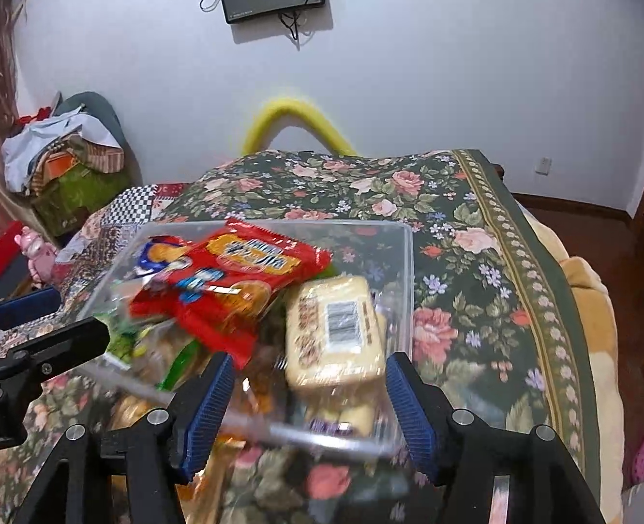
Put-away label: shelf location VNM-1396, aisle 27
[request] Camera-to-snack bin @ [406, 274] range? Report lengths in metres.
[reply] 0.180 m
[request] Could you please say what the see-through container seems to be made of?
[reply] Clear plastic
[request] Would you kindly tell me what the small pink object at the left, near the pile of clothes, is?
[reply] A stuffed toy
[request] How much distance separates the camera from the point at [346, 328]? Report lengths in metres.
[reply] 0.169 m
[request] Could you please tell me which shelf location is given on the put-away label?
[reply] VNM-1396
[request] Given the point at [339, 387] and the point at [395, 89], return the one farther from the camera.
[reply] the point at [395, 89]
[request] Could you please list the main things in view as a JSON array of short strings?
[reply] ["clear plastic bin", "packaged snacks", "floral bedspread", "pile of clothes", "pink stuffed toy", "yellow curved tube", "black gripper fingers with blue pads", "wall outlet"]
